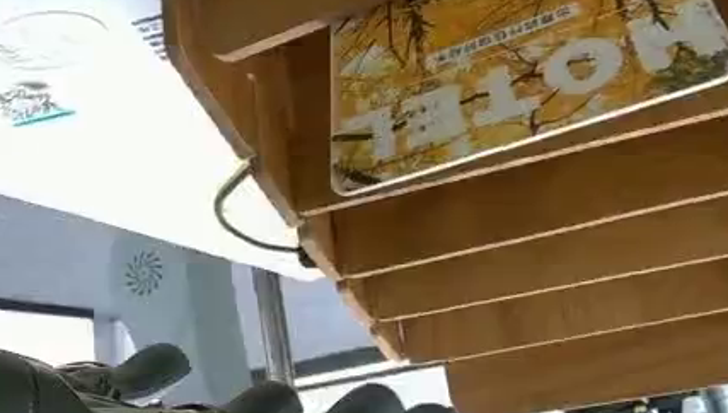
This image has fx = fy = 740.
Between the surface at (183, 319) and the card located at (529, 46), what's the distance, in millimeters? Approximately 1382 mm.
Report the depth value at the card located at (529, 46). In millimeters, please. The depth is 112 mm.
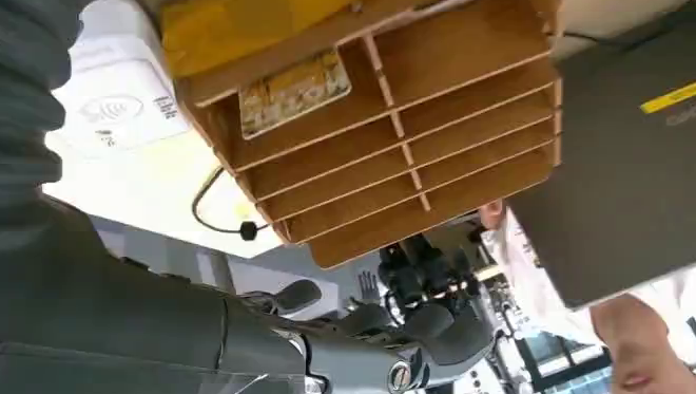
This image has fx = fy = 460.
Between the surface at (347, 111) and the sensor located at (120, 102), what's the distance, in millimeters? Approximately 136 mm.
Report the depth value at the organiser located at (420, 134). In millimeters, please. The depth is 287 mm.
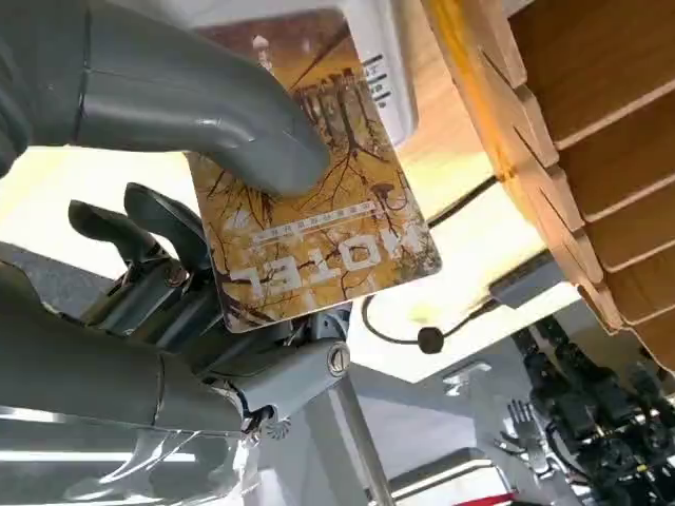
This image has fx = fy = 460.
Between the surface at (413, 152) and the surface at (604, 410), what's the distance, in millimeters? Approximately 2080 mm.
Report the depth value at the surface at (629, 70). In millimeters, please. The depth is 128 mm.
